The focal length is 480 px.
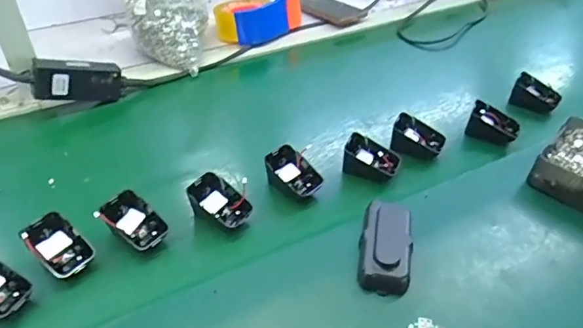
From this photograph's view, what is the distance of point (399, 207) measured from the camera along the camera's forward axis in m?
0.535

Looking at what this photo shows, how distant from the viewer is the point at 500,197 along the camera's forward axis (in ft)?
1.899

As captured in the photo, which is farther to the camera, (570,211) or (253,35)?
(253,35)

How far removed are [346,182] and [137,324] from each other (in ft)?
0.958

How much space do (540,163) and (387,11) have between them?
21.75 inches

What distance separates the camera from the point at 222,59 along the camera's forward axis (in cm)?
81.1

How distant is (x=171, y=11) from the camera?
77.4cm

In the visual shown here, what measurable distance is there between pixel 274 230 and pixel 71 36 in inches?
24.40

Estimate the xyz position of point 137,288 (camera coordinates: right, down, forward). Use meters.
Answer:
(-0.153, 0.124, 0.481)

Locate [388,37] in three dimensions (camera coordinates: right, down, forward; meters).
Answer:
(0.187, -0.245, 0.937)

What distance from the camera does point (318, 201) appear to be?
592mm

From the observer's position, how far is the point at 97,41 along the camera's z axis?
885 millimetres

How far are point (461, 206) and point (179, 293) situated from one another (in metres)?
0.325

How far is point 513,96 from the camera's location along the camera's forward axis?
74.2 centimetres

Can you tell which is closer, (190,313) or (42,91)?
(190,313)

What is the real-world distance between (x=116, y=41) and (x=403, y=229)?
640mm

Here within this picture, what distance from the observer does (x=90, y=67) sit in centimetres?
68.3

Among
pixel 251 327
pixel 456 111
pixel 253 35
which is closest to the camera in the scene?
pixel 251 327

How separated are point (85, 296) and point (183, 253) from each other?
10.1cm

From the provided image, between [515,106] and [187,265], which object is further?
[515,106]

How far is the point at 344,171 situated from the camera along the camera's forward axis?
2.024ft

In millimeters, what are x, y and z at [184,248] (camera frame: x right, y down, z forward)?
(-113, 89, 508)

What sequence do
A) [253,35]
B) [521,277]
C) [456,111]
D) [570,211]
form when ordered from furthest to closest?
[253,35]
[456,111]
[570,211]
[521,277]
